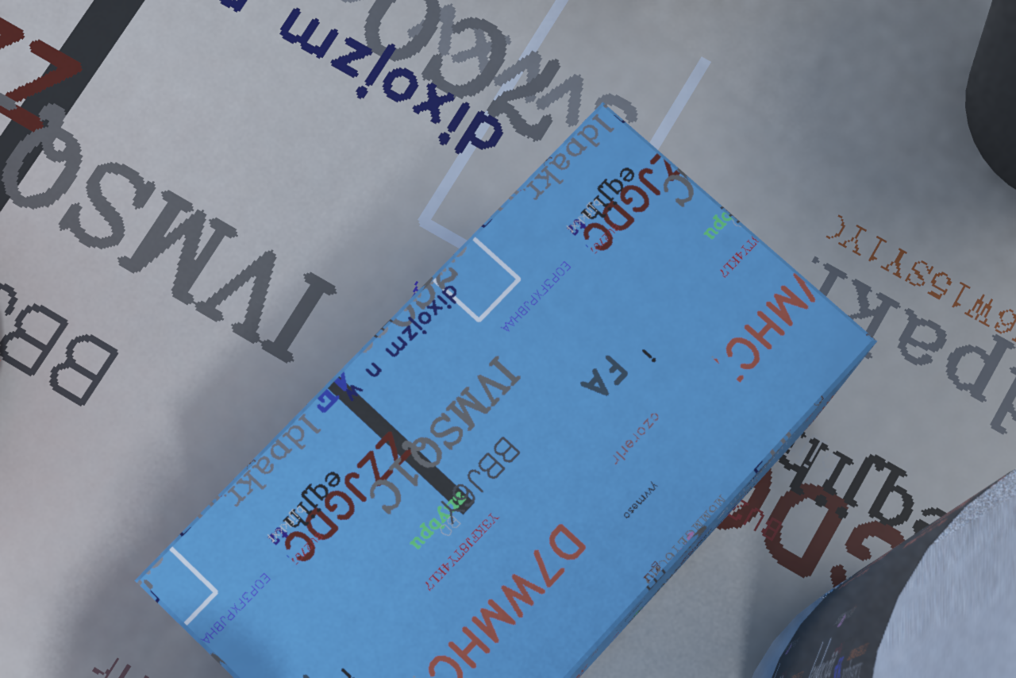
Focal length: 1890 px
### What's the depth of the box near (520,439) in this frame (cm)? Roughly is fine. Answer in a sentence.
Its depth is about 33 cm.

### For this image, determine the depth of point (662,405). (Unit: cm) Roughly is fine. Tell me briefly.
Depth: 34 cm.

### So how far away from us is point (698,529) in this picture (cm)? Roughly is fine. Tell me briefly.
33 cm or so.

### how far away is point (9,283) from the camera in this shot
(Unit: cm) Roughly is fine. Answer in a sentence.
The depth is 42 cm.

